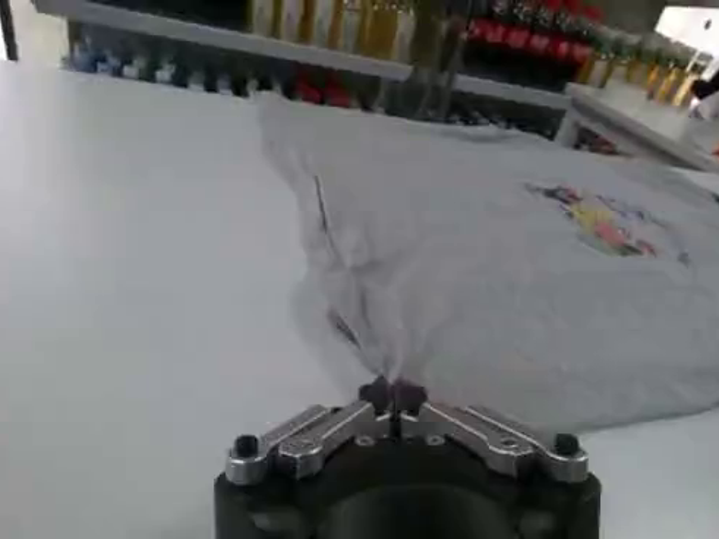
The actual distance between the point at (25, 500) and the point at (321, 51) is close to 1.222 m.
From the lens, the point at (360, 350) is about 0.247 m away.
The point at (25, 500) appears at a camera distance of 0.155 m.
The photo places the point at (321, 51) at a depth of 1.210 m.
